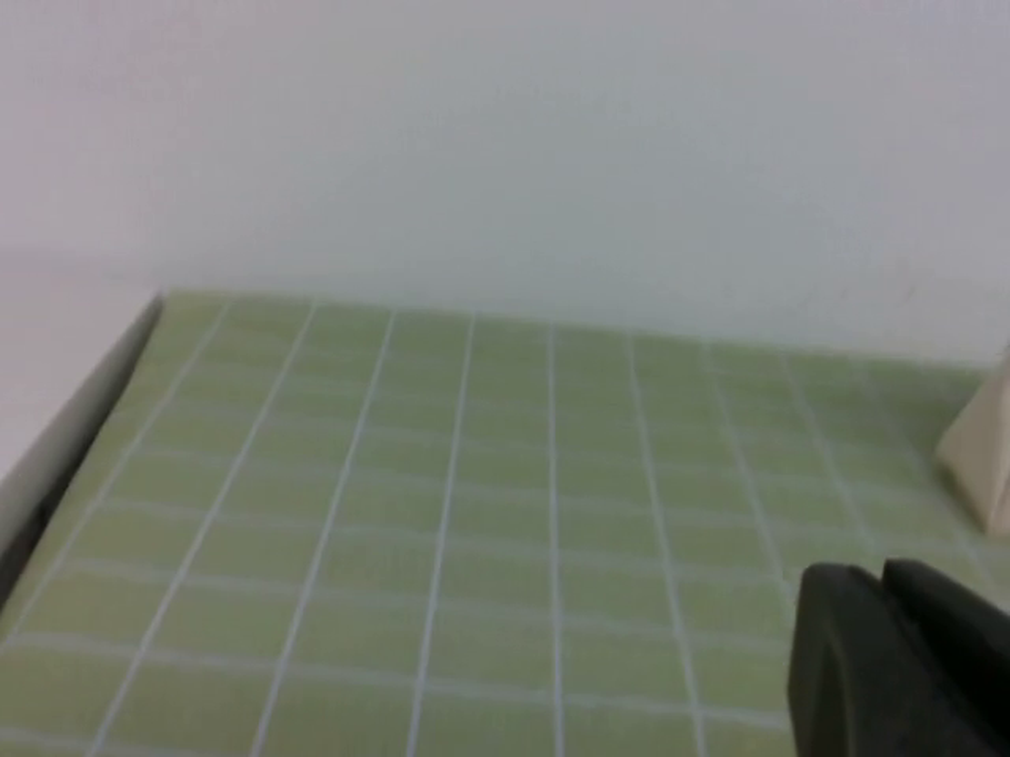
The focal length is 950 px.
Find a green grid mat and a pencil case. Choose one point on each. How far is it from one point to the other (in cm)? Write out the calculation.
Green grid mat: pixel (472, 519), depth ≈ 43.1 cm
Pencil case: pixel (982, 448), depth ≈ 48.6 cm
Offset across the image ≈ 25.8 cm
Depth offset = 48.6 − 43.1 = 5.5 cm
Distance = √(offset across the image² + depth offset²) = √(25.8² + 5.5²) = 26.4 cm
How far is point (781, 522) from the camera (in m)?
0.46
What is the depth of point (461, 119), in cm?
56.6
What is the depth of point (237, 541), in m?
0.40
